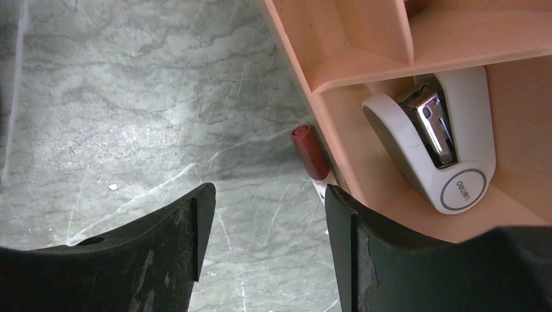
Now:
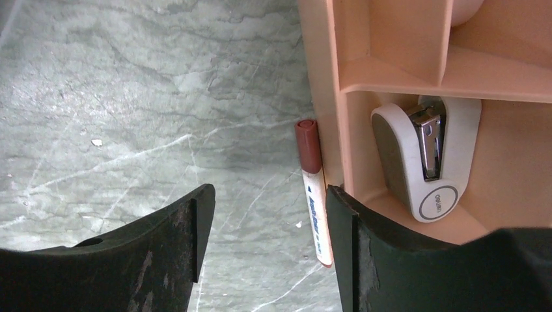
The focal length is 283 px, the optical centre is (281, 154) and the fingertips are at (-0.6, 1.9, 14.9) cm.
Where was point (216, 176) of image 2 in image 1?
[230, 197]
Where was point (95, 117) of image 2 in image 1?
[105, 165]
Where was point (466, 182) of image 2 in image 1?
[494, 161]
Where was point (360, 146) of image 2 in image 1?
[360, 143]
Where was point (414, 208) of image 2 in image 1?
[434, 201]
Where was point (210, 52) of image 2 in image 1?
[191, 80]
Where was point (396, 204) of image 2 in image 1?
[419, 197]
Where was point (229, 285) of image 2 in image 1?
[273, 302]
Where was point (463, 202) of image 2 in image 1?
[498, 183]
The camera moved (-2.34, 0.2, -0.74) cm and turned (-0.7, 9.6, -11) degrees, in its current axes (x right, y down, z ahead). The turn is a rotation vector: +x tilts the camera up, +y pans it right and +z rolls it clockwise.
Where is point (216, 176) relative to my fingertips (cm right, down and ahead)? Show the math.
Same point in image 1: (230, 197)
Lens distortion: small
Without the rotation = (230, 197) rotated by (0.7, -9.6, 11) degrees = (172, 180)
Disparity in x = 172 − 216 = -44 px
Pixels from centre = 172 − 281 = -109 px
Depth = (focal length × move right − pixels from centre × move ahead) ÷ disparity = (283 × (-2.34) − (-109) × (-0.74)) ÷ (-44) = (-662.22 − 80.66) ÷ (-44) = -742.88 ÷ (-44) = 16.9 cm
Right of the camera = (x − centre x) × depth ÷ focal length = (216 − 281) × 16.9 ÷ 283 = -3.9 cm
Down from the camera = (y − centre y) × depth ÷ focal length = (176 − 154) × 16.9 ÷ 283 = 1.3 cm
Offset = (right, down, depth) − fingertips = (-3.9, 1.3, 16.9) − (-0.6, 1.9, 14.9) = (-3.3, -0.6, 2.0) cm
Would the fingertips close on that exact spot? no
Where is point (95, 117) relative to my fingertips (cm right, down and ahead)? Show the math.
Same point in image 1: (105, 165)
Lens distortion: small
Without the rotation = (105, 165) rotated by (0.7, -9.6, 11) degrees = (33, 120)
Disparity in x = 33 − 95 = -62 px
Pixels from centre = 33 − 281 = -248 px
Depth = (focal length × move right − pixels from centre × move ahead) ÷ disparity = (283 × (-2.34) − (-248) × (-0.74)) ÷ (-62) = (-662.22 − 183.52) ÷ (-62) = -845.74 ÷ (-62) = 13.6 cm
Right of the camera = (x − centre x) × depth ÷ focal length = (95 − 281) × 13.6 ÷ 283 = -8.9 cm
Down from the camera = (y − centre y) × depth ÷ focal length = (117 − 154) × 13.6 ÷ 283 = -1.8 cm
Offset = (right, down, depth) − fingertips = (-8.9, -1.8, 13.6) − (-0.6, 1.9, 14.9) = (-8.3, -3.7, -1.3) cm
Would the fingertips close on that exact spot? no
